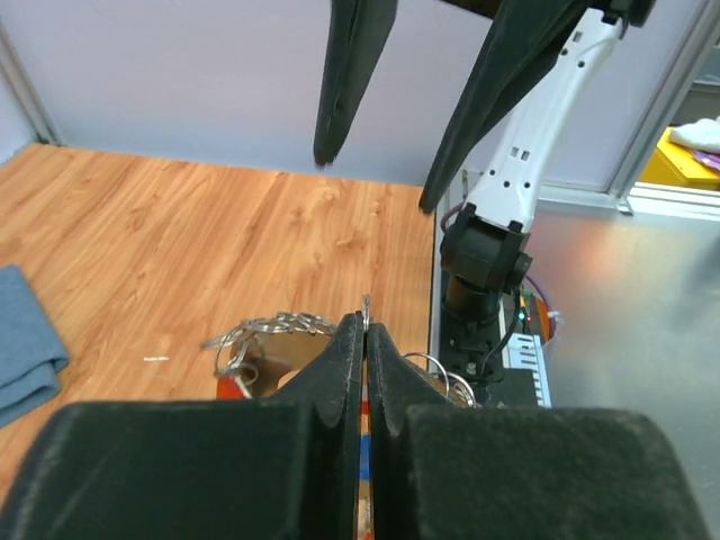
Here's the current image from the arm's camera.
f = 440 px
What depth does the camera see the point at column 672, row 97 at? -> 60.5 centimetres
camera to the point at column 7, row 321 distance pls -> 47.8 centimetres
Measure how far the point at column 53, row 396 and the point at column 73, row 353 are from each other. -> 5.2 centimetres
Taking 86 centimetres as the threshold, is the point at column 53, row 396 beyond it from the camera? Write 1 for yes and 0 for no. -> 0
